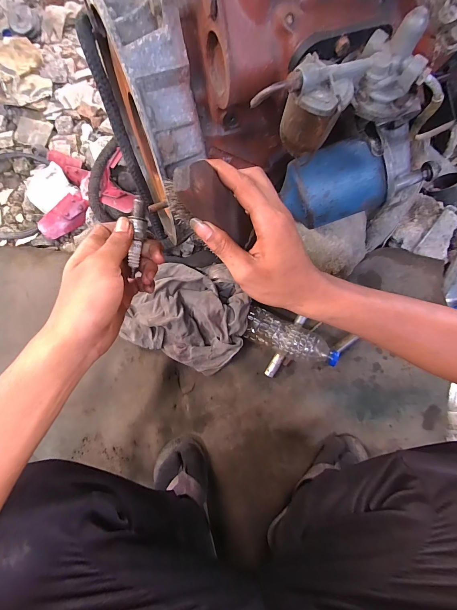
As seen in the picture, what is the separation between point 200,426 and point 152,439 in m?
0.102

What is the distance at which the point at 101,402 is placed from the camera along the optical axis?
0.612 metres

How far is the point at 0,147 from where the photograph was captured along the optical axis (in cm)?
75.5

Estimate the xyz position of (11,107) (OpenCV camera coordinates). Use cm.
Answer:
(-58.4, -53.0, 77.0)

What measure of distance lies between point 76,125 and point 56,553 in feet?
2.944

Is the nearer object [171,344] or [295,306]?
[295,306]

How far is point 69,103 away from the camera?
0.758 meters

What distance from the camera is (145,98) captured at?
1.087 feet

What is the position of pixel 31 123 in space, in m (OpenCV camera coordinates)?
(-0.524, -0.482, 0.761)

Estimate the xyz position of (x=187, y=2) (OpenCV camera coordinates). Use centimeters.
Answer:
(-4.2, -31.1, 29.5)

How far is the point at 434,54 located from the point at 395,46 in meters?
0.085

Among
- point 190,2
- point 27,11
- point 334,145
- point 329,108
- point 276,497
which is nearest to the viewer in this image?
point 329,108

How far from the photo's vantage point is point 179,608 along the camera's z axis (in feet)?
0.936

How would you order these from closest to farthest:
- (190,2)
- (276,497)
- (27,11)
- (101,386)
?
(190,2) < (276,497) < (101,386) < (27,11)

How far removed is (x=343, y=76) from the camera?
247 mm

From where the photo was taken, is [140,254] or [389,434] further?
[389,434]

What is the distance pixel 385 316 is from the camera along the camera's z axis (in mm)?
263

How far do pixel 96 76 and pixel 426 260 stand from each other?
0.726 meters

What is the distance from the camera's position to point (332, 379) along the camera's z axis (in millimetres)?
620

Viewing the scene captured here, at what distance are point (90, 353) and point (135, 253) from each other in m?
0.102

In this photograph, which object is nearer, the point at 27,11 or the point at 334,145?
the point at 334,145

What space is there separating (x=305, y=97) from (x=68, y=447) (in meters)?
0.700

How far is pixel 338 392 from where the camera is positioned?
615 millimetres
